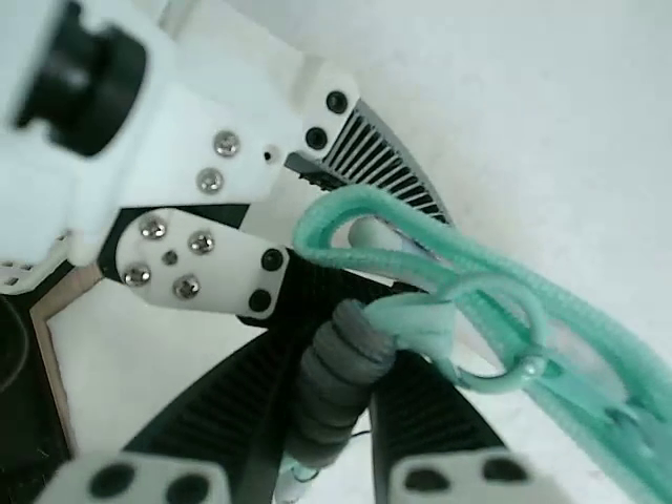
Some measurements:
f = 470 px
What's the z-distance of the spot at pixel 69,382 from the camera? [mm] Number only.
247
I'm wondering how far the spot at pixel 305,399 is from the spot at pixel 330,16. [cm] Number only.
28
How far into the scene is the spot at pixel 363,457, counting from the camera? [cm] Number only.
29
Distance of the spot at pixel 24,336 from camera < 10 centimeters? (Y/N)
N
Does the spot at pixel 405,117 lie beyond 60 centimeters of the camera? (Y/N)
N
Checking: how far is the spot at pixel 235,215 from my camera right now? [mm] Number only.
105
